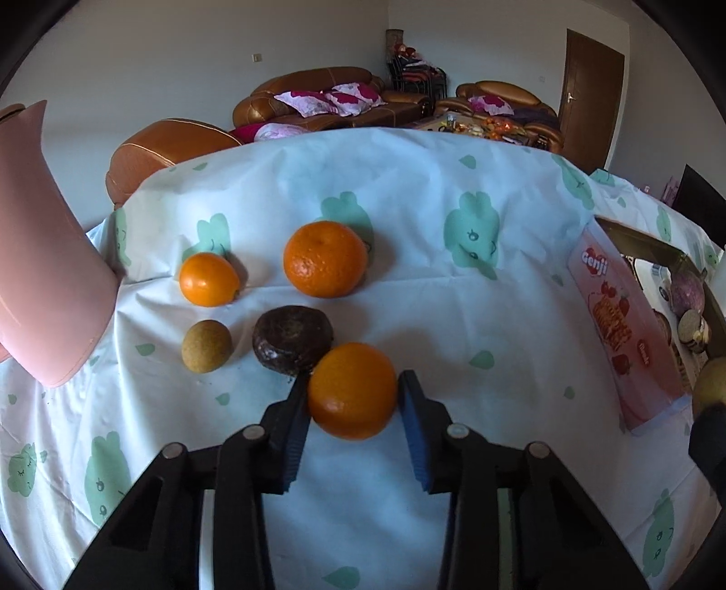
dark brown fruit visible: Yes
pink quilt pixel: Pink quilt not found
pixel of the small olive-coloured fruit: (206, 345)
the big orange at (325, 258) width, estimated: 4.8 cm
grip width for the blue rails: Not found
